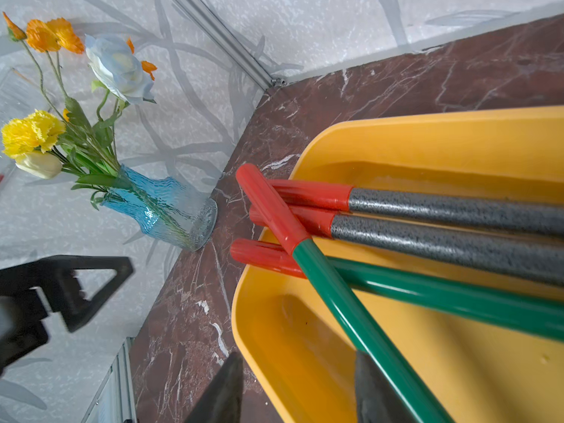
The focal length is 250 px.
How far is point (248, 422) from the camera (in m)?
0.30
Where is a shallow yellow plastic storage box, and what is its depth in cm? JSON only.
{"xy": [518, 387], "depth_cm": 16.3}
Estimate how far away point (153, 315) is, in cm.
59.5
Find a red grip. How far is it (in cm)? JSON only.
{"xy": [283, 223], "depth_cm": 22.1}
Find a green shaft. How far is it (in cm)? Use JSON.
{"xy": [430, 290], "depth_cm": 17.6}
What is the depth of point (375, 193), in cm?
21.0
